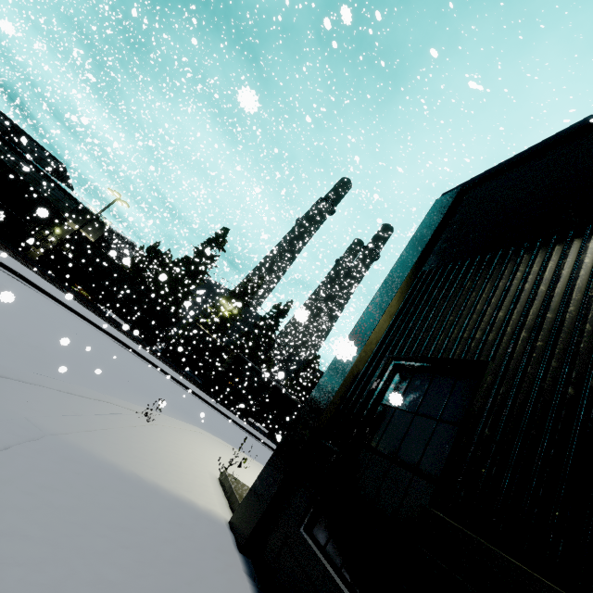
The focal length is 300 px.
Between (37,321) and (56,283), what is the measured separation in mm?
16249

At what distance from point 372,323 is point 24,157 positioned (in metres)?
43.3

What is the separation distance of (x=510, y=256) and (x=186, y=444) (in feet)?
23.7

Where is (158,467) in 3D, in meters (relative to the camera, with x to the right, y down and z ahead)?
(-2.06, 2.56, 4.43)

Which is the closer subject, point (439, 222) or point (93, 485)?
point (93, 485)

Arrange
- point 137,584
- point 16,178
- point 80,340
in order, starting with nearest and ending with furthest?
point 137,584
point 80,340
point 16,178

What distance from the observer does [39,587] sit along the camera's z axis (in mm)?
1673

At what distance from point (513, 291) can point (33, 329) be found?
34.1ft

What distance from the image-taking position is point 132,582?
2160 millimetres

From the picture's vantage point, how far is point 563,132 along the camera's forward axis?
4965 millimetres

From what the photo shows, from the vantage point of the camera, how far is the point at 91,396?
5098 millimetres

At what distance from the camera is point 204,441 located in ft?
27.5

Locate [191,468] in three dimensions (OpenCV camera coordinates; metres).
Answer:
(-1.93, 3.16, 5.45)

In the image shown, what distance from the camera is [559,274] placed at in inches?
128

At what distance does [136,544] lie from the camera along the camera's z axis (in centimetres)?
255

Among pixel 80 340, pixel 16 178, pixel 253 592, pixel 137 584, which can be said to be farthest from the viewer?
pixel 16 178

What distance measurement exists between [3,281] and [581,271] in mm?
15585

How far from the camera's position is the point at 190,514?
3736mm

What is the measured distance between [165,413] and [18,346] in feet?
16.0

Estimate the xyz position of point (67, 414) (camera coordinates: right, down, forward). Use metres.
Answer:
(-3.00, 1.54, 3.87)

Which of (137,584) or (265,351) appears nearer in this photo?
(137,584)

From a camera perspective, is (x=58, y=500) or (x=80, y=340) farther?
(x=80, y=340)

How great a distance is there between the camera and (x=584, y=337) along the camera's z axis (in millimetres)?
2602
